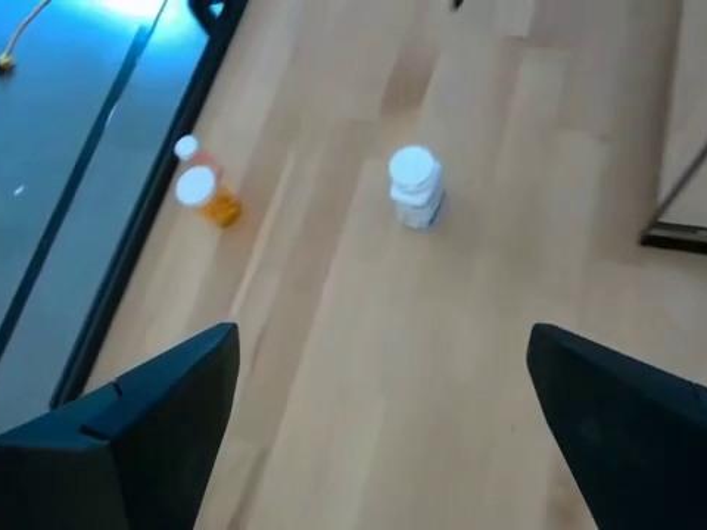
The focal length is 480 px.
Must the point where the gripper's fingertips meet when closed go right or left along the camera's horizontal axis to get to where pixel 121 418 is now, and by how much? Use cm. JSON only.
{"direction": "left", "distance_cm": 3.8}

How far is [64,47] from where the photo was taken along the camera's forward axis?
2.177 meters

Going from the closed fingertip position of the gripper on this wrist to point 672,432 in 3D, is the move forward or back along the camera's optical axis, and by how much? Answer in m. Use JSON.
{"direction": "back", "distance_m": 0.043}

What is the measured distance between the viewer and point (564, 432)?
9.2cm

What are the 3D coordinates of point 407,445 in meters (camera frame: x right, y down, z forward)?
(0.047, 0.158, 0.415)

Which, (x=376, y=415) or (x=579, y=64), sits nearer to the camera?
(x=376, y=415)

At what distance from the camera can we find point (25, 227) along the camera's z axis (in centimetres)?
183.5

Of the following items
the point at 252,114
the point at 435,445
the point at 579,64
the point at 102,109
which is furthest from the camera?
the point at 102,109

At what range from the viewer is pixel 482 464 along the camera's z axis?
0.395m

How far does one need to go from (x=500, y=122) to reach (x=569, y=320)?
0.709ft

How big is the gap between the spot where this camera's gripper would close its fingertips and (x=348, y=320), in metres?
0.361

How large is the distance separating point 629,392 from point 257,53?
0.651m

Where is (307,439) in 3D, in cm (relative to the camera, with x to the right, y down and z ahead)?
(-4.3, 16.2, 43.9)

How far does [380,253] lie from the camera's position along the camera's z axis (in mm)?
485

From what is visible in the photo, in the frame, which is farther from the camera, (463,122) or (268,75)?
(268,75)

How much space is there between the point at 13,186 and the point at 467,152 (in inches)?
83.36

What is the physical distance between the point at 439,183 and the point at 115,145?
5.903 ft

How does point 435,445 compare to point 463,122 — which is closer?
point 435,445

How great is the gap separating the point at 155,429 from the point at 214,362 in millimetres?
22

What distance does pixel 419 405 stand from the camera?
0.424 metres

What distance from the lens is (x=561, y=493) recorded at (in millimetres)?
374

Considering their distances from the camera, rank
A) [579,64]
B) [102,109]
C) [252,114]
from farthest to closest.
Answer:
[102,109] > [252,114] > [579,64]

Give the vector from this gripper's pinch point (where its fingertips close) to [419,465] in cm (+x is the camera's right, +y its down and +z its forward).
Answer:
(4.9, 15.2, 29.7)

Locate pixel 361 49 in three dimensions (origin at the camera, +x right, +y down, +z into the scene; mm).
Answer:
(9, -264, 585)

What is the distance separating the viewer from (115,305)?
0.545m

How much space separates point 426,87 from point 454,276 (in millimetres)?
227

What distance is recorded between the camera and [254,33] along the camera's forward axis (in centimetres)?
64.3
